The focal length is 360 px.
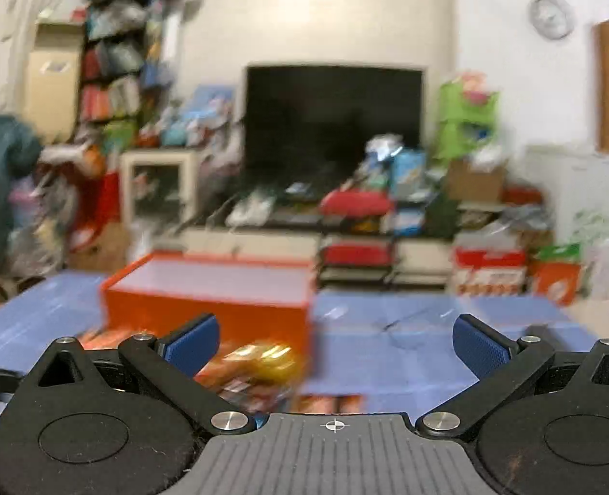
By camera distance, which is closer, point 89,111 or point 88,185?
point 88,185

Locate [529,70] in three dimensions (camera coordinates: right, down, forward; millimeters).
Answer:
(1476, -1181, 1842)

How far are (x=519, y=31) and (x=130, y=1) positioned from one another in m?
2.690

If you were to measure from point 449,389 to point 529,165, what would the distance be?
196.3 centimetres

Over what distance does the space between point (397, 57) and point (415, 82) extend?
461 millimetres

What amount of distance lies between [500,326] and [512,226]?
124.8cm

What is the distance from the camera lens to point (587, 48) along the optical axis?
1704mm

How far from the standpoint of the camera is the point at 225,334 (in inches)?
16.85

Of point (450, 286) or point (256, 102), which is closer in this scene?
point (450, 286)

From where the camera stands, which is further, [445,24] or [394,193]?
[445,24]

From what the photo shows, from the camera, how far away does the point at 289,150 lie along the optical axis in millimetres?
1947

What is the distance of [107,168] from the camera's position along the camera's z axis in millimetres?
1825

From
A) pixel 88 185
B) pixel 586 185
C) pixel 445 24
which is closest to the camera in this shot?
pixel 586 185

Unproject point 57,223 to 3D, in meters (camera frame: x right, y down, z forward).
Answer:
(-1.169, -0.096, 1.405)

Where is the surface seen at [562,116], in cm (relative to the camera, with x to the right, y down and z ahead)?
(174.8, -89.0, 187.7)

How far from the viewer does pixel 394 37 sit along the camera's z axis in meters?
1.984

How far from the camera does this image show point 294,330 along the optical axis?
0.423 m

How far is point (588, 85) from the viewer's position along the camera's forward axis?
178.4 cm

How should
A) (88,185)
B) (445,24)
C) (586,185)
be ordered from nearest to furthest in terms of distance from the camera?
(586,185)
(88,185)
(445,24)

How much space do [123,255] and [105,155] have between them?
0.633m

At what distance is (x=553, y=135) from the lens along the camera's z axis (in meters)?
1.919

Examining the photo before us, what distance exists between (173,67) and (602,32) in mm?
3134

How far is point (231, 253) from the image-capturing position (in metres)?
1.770
